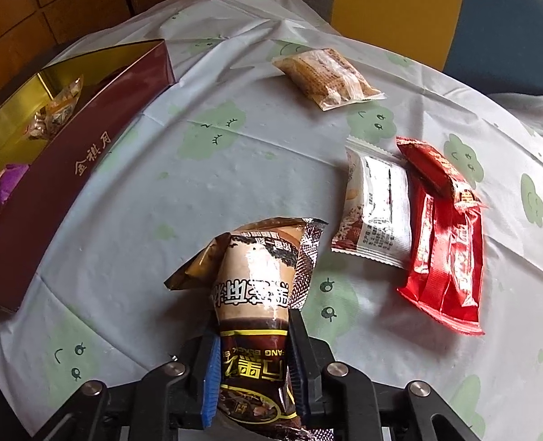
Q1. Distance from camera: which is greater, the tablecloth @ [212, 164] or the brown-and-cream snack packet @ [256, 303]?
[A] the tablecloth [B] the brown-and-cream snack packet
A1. [A] the tablecloth

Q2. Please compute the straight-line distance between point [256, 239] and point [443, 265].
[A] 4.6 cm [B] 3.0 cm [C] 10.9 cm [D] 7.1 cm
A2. [C] 10.9 cm

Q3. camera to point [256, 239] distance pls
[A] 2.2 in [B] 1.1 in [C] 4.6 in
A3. [C] 4.6 in

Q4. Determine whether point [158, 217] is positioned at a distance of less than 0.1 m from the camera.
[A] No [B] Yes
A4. [A] No

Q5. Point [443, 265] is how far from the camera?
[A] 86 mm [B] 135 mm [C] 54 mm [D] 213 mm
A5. [B] 135 mm

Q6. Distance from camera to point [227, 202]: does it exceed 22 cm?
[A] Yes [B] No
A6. [B] No

